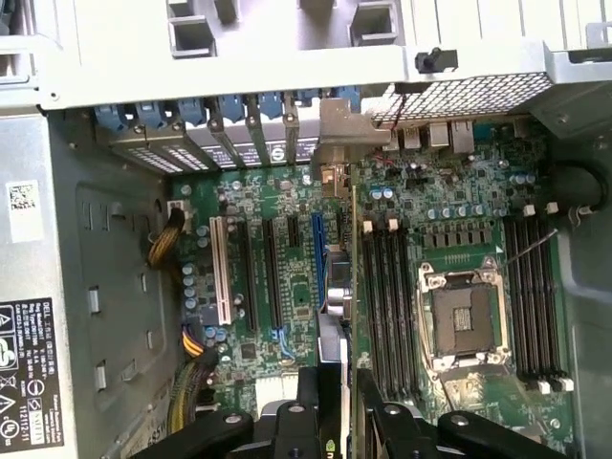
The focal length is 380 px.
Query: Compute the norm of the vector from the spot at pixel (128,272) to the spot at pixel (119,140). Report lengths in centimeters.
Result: 8.0 cm
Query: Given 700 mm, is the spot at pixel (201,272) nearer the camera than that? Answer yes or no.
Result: Yes
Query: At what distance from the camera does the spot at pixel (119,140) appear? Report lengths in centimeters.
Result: 20.1 cm
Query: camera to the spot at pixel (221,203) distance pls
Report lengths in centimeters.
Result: 31.3 cm
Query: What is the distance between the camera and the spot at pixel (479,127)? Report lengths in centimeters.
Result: 30.9 cm
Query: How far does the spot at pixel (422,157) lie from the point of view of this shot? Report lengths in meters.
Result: 0.319 m
